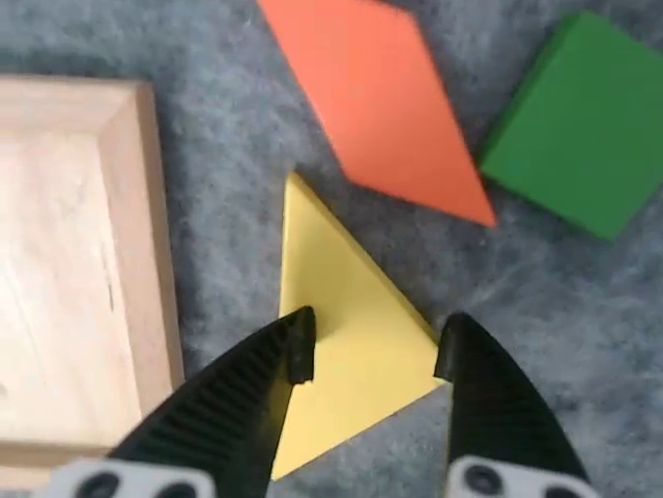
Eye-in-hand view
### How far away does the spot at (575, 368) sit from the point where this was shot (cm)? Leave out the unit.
12.5

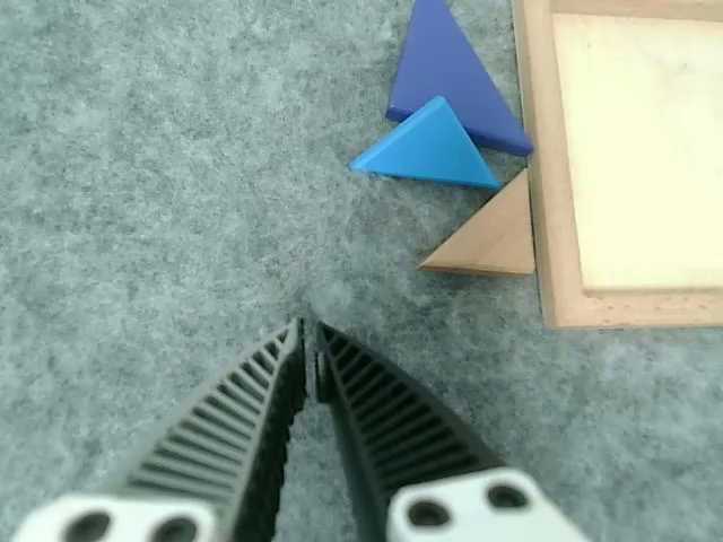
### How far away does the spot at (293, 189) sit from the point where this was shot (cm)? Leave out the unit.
15.3

